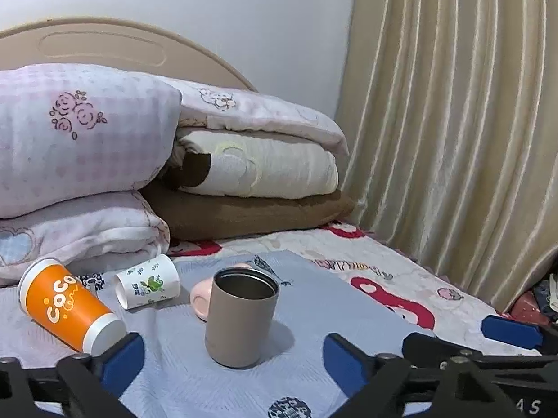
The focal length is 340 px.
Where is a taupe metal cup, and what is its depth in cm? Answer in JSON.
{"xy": [241, 317], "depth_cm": 35.3}
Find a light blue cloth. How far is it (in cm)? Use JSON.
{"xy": [339, 297], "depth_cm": 58.9}
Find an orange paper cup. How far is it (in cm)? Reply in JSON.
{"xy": [69, 310], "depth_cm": 34.0}
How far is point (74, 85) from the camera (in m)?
0.407
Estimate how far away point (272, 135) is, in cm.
78.5
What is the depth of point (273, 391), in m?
0.361
